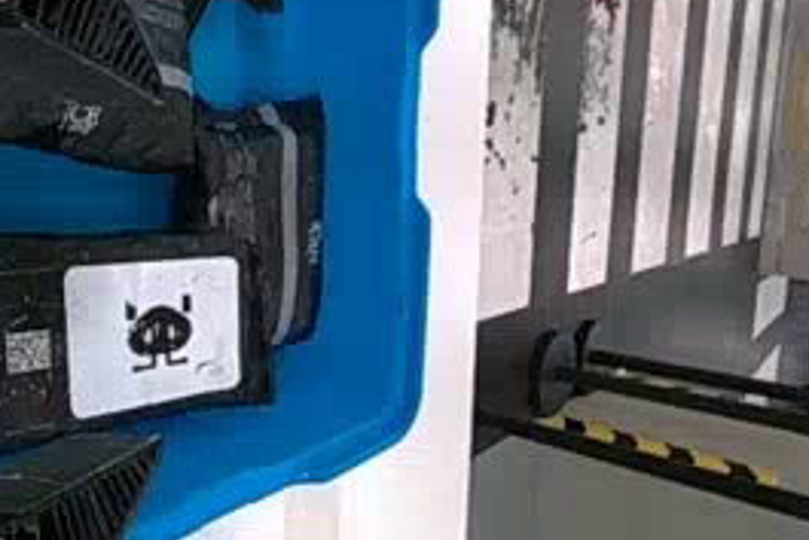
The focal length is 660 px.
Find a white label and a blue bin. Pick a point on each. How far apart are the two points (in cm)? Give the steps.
White label: pixel (154, 309), depth ≈ 25.0 cm
Blue bin: pixel (337, 50), depth ≈ 32.7 cm
Offset across the image ≈ 13.9 cm
Depth offset = 32.7 - 25.0 = 7.7 cm
Total distance = sqrt(offset across the image^2 + depth offset^2) = sqrt(13.9^2 + 7.7^2) = 15.9 cm
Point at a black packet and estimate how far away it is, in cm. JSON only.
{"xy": [80, 334], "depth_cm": 23.5}
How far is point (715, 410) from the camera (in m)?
2.14
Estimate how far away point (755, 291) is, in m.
5.83
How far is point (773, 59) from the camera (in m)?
5.31
